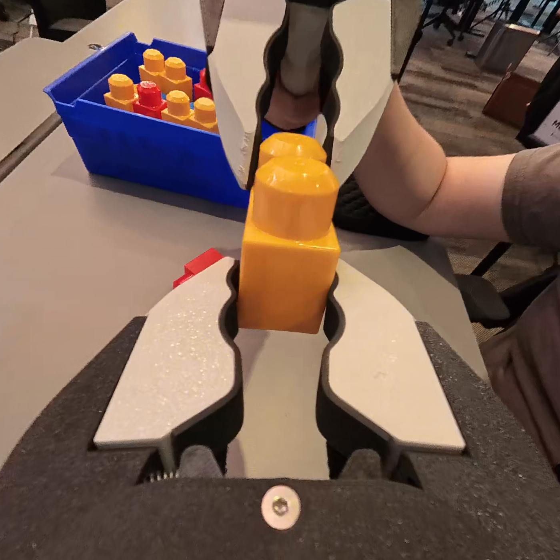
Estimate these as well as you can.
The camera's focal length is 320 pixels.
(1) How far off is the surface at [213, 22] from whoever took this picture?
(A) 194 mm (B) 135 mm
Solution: B
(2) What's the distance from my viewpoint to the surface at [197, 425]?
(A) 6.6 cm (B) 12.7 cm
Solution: A
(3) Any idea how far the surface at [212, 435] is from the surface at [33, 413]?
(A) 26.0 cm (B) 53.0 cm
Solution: A
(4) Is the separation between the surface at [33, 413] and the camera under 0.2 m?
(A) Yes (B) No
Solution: B
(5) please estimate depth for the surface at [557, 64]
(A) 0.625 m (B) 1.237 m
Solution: B
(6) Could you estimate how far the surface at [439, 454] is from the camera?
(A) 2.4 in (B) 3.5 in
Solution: A
